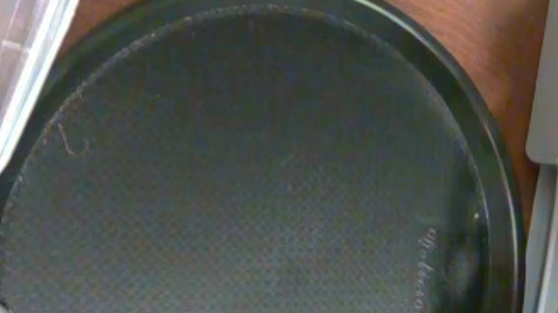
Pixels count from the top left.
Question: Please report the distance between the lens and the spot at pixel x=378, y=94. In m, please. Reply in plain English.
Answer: Seen from the camera, the spot at pixel x=378, y=94 lies at a depth of 0.372m.

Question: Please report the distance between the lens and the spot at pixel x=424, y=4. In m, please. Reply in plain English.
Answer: Seen from the camera, the spot at pixel x=424, y=4 lies at a depth of 0.399m.

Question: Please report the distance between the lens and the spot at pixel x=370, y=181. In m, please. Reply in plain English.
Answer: Seen from the camera, the spot at pixel x=370, y=181 lies at a depth of 0.368m.

